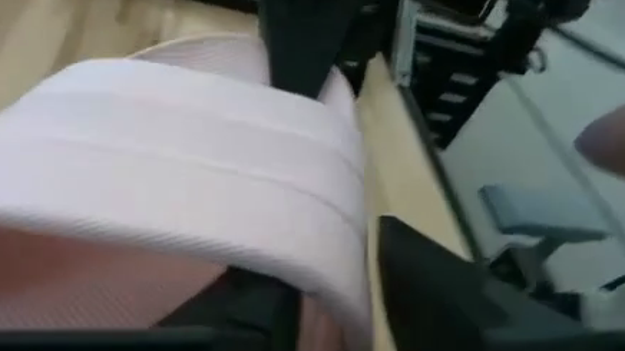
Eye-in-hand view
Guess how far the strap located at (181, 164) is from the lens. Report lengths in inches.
3.4 in, roughly.
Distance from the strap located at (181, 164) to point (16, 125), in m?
0.032 m
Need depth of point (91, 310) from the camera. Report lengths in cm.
Somewhere near 12.7 cm.
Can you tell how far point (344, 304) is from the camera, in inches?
Looks like 3.3 in.
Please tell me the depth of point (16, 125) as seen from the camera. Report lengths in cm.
The depth is 8.6 cm.
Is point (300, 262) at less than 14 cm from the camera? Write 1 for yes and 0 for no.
1
